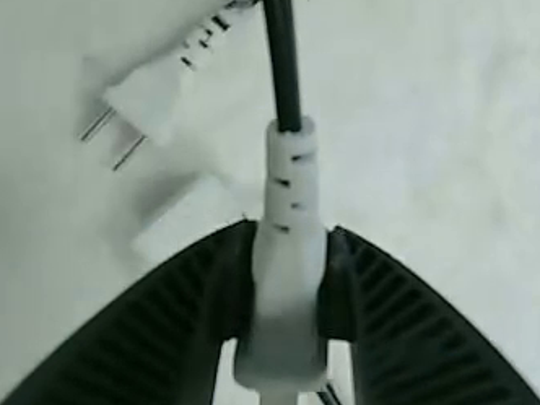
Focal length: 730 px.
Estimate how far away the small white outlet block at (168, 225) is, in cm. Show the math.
Actual size ≈ 3.4 cm
Opposite edges: (134, 245), (229, 192)
Size in the image = √((229 - 134)² + (245 - 192)²) = 109 px
Distance = focal length · actual size / size in the image = 730 · 3.4 / 109 = 22.8 cm
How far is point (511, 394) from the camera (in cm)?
9.2
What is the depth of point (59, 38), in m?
0.22
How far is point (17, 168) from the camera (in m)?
0.22
